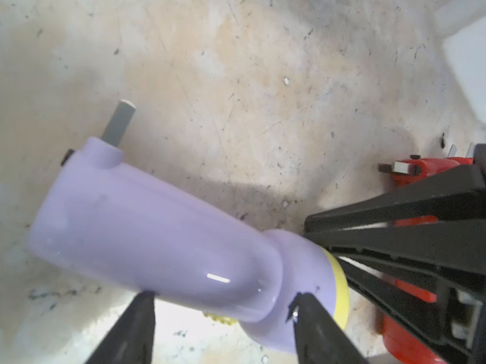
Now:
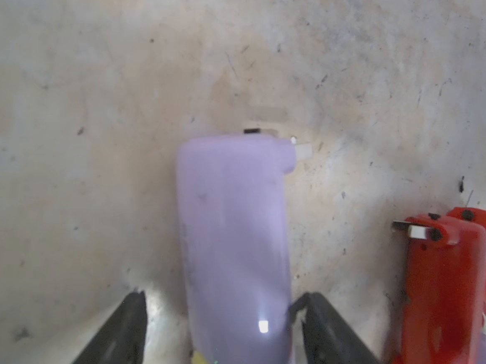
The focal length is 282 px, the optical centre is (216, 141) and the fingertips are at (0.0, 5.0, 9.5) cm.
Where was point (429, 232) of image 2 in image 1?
[410, 168]
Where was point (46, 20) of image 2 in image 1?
out of view
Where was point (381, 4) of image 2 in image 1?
out of view
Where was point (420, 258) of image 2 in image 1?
[403, 190]
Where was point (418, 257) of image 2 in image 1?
[402, 190]
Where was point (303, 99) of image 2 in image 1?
[293, 47]
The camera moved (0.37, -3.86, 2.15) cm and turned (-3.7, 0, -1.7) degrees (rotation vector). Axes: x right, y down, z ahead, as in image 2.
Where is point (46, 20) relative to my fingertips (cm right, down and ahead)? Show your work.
Match in image 1: out of view, so can't triangulate
Depth by eye ≈ 8.1 cm
Right of the camera ≈ -5.0 cm
Down from the camera ≈ -3.3 cm
Offset = (right, down, depth) - fingertips = (-5.0, -3.3, 8.1) - (0.0, 5.0, 9.5) = (-5.0, -8.3, -1.4) cm
Between the fingers? no
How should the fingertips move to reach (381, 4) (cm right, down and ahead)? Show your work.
Match in image 1: out of view, so can't triangulate
Depth by eye ≈ 14.9 cm
Right of the camera ≈ 8.7 cm
Down from the camera ≈ -6.8 cm
Offset = (right, down, depth) - fingertips = (8.7, -6.8, 14.9) - (0.0, 5.0, 9.5) = (8.7, -11.8, 5.4) cm
Between the fingers? no
